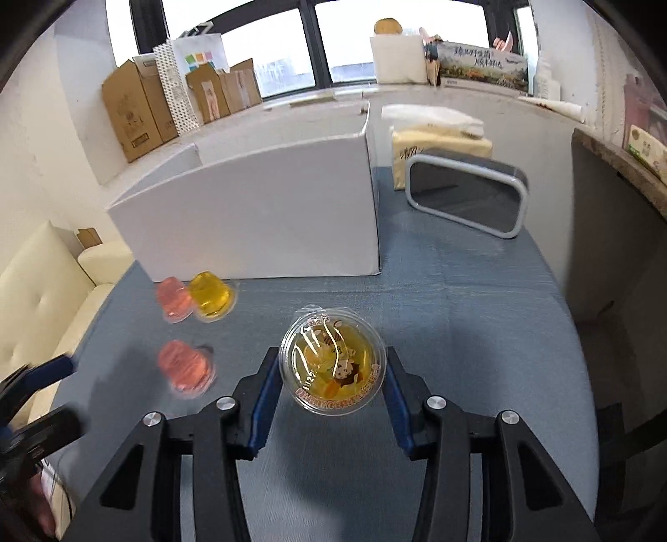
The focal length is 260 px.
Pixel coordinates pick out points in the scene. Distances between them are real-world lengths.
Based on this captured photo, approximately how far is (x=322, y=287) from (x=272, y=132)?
251 mm

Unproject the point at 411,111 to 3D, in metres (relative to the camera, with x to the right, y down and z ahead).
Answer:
(0.100, -0.214, 0.245)

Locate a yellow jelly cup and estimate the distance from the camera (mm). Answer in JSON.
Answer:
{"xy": [333, 362], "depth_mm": 103}

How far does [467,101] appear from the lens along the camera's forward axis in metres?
0.322

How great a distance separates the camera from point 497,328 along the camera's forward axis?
0.158 m

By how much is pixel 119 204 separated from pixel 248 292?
17.3cm

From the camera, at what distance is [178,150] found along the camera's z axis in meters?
0.487

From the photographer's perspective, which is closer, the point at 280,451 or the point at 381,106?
the point at 280,451

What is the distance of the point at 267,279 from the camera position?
23.9cm

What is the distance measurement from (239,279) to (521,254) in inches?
11.29

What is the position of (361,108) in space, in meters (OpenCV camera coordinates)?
(0.042, -0.234, 0.271)

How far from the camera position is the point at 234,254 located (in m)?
0.221

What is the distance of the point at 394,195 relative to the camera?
1.018 feet

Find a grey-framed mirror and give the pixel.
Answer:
(467,193)

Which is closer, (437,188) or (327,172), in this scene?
(327,172)

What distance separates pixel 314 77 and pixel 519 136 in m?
0.788

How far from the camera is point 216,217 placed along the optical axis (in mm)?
190

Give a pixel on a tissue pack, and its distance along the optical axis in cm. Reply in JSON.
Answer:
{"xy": [437, 146], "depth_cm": 25.6}

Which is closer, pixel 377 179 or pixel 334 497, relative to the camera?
pixel 334 497

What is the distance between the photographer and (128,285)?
29.1cm
